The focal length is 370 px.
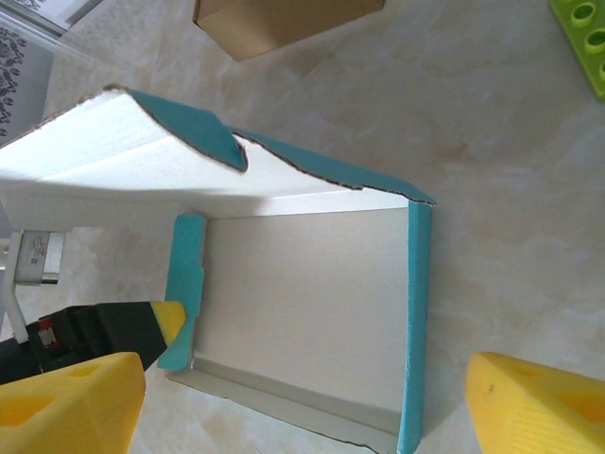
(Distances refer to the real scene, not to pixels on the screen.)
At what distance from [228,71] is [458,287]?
0.28 meters

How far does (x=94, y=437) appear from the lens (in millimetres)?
73

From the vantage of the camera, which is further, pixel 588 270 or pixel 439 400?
pixel 439 400

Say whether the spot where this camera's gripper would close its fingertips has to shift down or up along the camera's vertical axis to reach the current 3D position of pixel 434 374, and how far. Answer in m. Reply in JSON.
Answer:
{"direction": "down", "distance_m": 0.041}

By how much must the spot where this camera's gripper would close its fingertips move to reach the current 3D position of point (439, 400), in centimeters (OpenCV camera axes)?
(7.1, 5.4, 10.1)

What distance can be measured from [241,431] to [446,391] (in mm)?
156

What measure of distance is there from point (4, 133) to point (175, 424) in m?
0.66

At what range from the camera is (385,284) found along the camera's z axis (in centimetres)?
22.3

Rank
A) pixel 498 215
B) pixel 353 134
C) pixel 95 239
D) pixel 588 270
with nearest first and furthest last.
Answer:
pixel 588 270, pixel 498 215, pixel 353 134, pixel 95 239

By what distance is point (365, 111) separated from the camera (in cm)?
25.2

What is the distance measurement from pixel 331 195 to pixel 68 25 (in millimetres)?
757

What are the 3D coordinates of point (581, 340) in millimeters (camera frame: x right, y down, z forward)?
(124, 49, 163)

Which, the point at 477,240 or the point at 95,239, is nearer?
the point at 477,240

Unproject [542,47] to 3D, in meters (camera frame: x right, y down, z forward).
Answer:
(0.125, -0.096, 0.192)

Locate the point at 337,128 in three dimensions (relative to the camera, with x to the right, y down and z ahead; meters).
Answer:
(0.025, -0.073, 0.264)

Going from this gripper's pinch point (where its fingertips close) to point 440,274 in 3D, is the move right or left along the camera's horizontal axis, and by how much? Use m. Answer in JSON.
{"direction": "right", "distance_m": 0.075}

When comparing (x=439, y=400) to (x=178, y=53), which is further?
(x=178, y=53)

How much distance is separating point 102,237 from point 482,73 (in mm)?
432

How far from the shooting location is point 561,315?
0.554 ft

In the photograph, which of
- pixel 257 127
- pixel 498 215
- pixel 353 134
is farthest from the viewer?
pixel 257 127

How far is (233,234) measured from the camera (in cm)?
31.0

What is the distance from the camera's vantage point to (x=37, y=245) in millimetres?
239

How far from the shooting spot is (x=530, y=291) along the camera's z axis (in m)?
0.18

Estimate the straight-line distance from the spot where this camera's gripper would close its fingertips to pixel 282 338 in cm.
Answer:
17.4

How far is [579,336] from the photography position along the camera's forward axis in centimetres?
16.4

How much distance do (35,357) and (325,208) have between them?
8.04 inches

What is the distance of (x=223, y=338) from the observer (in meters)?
0.30
